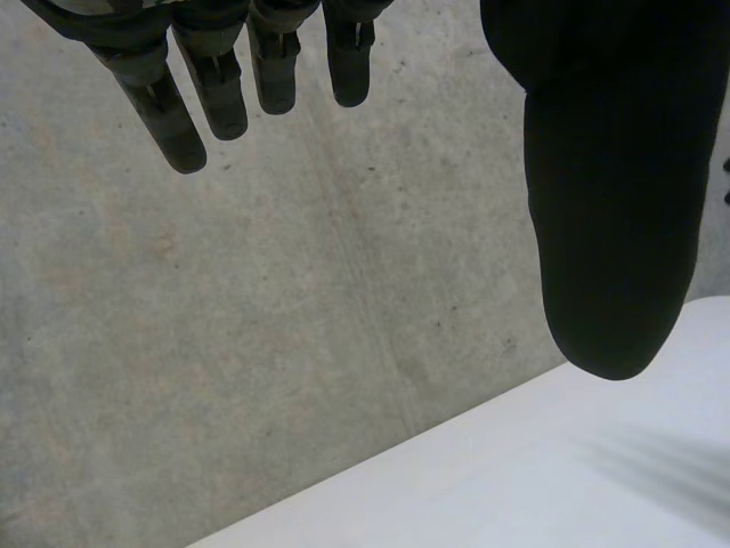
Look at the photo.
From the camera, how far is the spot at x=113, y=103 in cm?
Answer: 61.3 centimetres.
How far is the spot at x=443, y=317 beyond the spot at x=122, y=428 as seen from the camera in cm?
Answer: 12.9 centimetres.
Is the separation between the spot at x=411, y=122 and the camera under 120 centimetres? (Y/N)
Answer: Y.
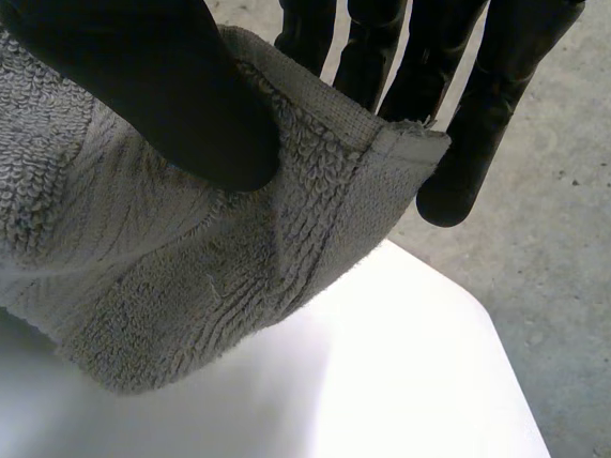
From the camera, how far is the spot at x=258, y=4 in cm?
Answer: 56.4 centimetres.
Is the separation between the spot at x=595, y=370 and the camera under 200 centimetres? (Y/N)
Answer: Y.
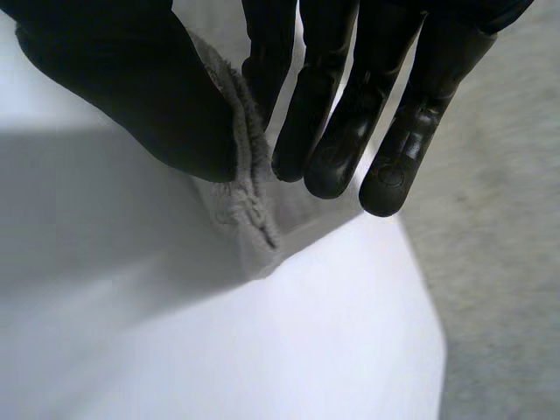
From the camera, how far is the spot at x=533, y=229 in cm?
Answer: 52.2 centimetres.
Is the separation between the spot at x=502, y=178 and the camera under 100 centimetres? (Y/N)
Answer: Y.
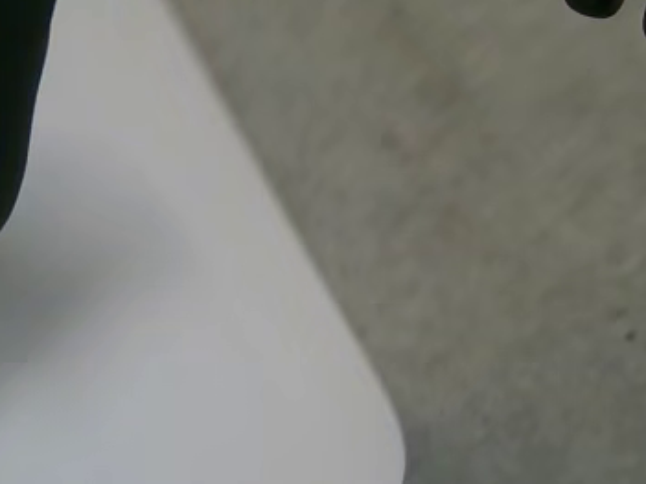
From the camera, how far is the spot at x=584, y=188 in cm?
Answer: 55.3 centimetres.
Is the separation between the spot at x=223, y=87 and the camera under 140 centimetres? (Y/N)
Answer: Y.
